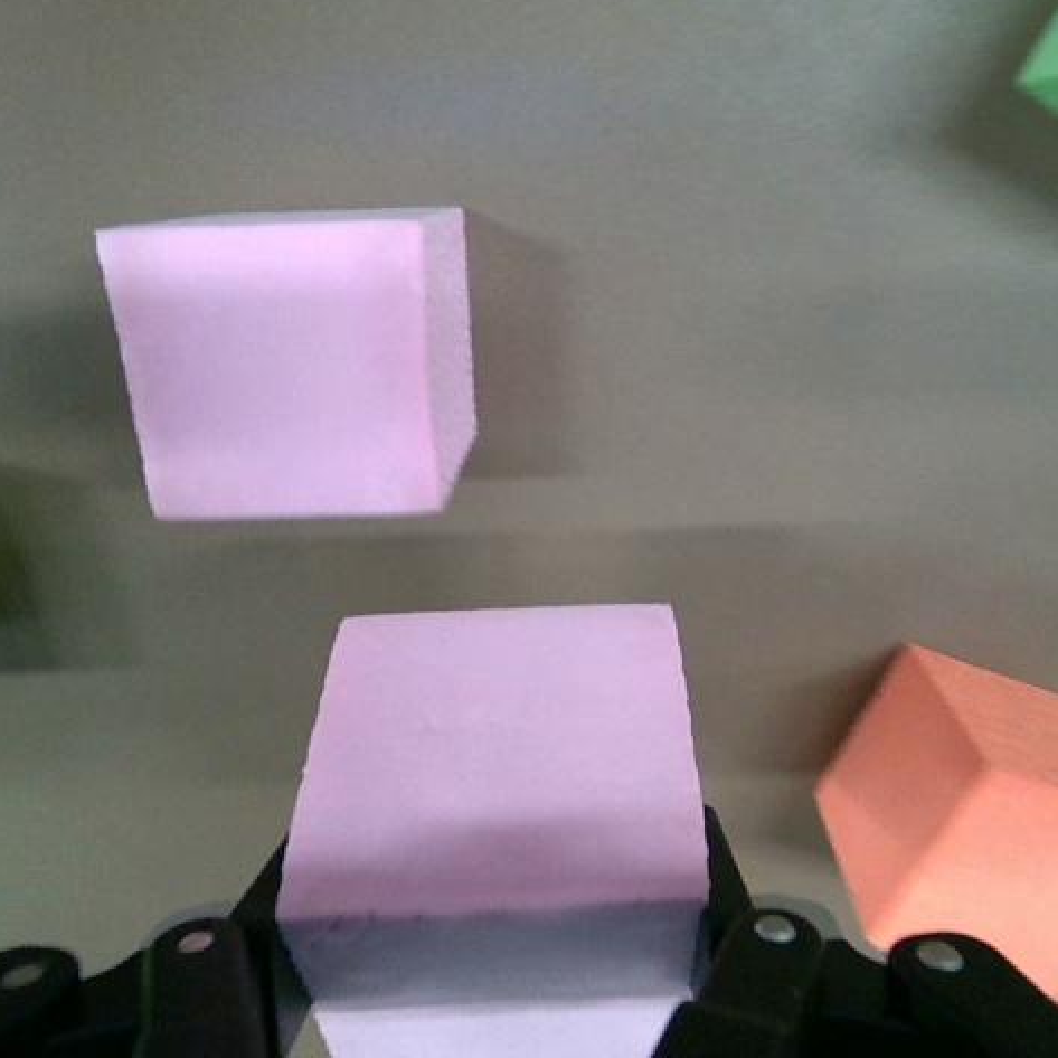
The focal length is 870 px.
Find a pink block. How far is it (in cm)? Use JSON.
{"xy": [296, 347], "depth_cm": 16.5}
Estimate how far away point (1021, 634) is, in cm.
25.7
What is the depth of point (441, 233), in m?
0.180
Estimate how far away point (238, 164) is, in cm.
20.9
